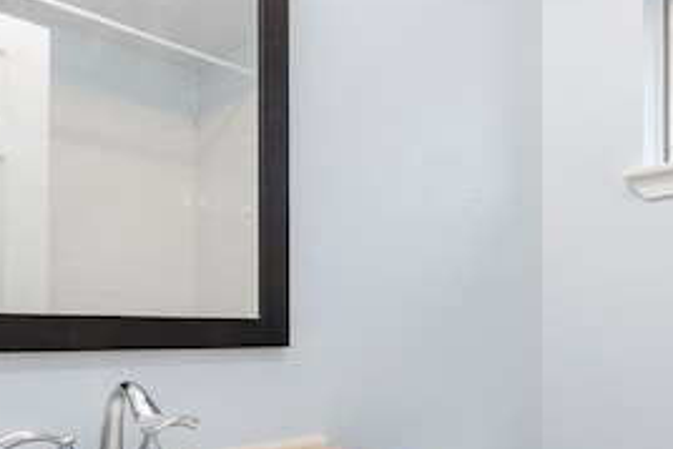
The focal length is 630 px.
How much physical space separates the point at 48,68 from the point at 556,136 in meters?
1.20

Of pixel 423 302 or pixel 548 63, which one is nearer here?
pixel 423 302

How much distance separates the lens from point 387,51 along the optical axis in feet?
4.82

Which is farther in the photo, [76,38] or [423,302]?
[423,302]

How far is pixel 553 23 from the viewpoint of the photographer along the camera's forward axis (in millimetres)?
1801

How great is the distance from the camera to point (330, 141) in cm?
135

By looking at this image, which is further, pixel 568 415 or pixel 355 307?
pixel 568 415

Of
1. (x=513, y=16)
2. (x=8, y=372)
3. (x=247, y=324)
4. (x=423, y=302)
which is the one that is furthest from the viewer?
(x=513, y=16)

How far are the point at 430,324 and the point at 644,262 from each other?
1.86ft

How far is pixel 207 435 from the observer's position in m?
1.10

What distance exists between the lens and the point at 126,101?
1153 millimetres

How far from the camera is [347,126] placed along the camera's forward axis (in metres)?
1.38

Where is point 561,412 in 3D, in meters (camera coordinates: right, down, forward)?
(0.62, 0.52, 1.59)

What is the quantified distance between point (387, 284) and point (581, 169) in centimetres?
68

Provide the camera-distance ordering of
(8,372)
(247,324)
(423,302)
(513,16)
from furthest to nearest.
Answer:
(513,16)
(423,302)
(247,324)
(8,372)

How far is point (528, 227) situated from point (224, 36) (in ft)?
2.94

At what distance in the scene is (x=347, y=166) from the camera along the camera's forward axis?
1.36m

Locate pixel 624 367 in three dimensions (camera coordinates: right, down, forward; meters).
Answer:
(0.74, 0.36, 1.46)

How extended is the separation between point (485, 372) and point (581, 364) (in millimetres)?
282

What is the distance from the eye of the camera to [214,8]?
1.25m

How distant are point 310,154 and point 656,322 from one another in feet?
2.97

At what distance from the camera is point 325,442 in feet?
3.99

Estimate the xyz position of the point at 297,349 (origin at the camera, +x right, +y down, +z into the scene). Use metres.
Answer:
(-0.06, 0.25, 1.23)
